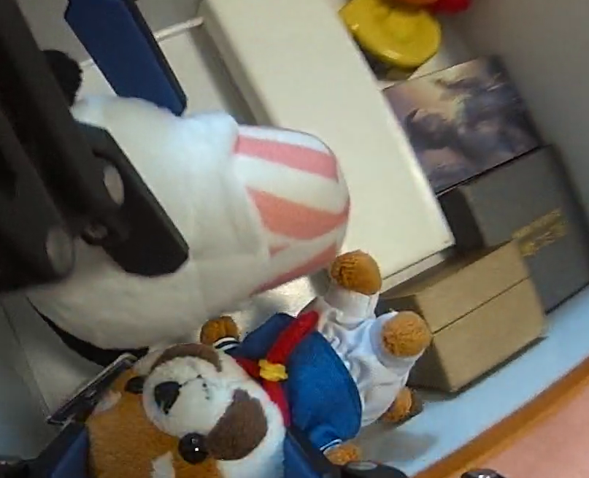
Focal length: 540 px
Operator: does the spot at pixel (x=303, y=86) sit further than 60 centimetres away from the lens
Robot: Nope.
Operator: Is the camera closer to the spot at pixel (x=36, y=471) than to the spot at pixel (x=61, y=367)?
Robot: Yep.
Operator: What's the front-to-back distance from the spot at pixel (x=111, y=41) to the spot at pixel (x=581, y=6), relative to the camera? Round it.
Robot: 4 centimetres.
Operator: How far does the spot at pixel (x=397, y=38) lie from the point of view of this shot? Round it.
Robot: 28 centimetres.
